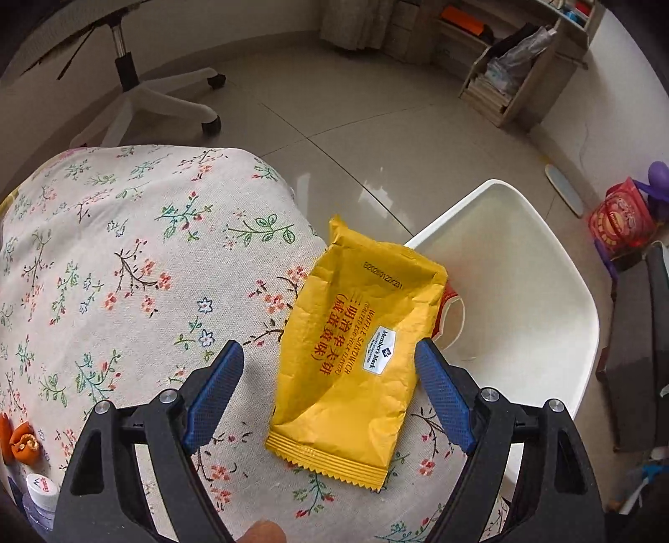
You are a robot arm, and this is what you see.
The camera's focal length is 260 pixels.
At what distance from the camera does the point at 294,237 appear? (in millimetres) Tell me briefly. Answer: 153mm from the camera.
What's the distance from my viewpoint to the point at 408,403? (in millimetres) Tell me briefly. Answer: I'd say 109mm.
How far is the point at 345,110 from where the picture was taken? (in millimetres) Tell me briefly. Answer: It's about 655mm away.
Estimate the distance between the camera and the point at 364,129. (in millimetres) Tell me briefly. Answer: The camera is 625mm from the point at 364,129.
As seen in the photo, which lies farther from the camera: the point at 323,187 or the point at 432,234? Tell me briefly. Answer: Farther: the point at 323,187
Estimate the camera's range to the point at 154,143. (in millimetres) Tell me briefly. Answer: 506mm.
